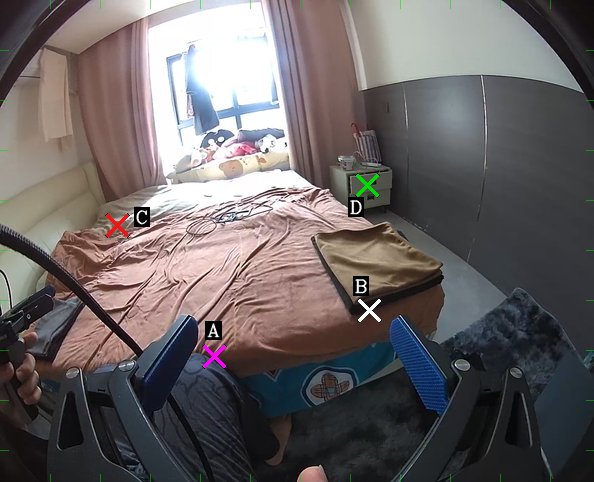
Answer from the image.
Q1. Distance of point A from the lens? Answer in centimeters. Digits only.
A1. 41.9

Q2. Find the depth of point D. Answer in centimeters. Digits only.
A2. 188.0

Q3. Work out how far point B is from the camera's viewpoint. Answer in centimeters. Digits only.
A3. 45.6

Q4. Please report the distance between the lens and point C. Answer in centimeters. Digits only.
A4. 109.2

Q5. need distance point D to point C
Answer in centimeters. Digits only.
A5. 191.3

